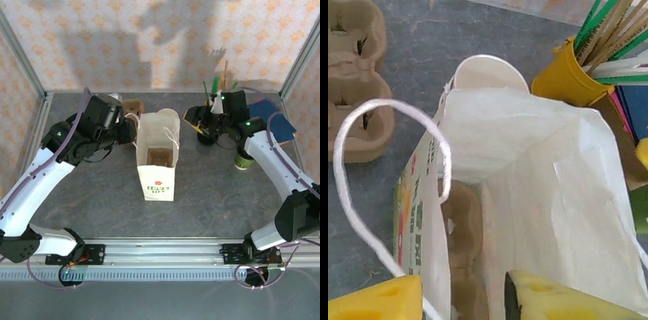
How far are the tips of the gripper jaws from the cardboard carrier at (x=465, y=251)? Answer: 288 millimetres.
